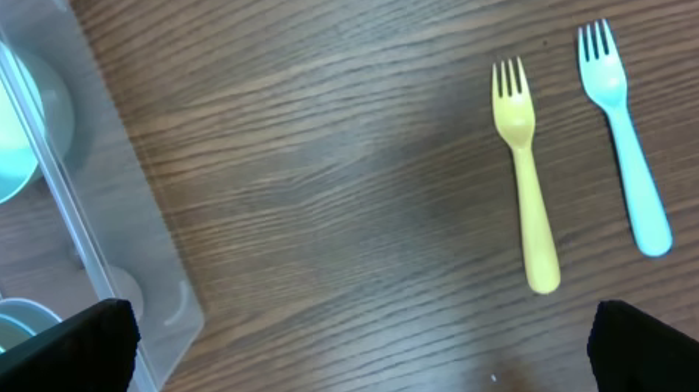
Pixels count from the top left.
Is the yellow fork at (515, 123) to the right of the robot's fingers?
Yes.
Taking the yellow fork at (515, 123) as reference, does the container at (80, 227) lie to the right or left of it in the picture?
left
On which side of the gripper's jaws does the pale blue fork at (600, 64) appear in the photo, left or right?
right
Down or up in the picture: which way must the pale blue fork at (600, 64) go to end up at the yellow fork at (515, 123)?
down
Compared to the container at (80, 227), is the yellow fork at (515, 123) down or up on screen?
up
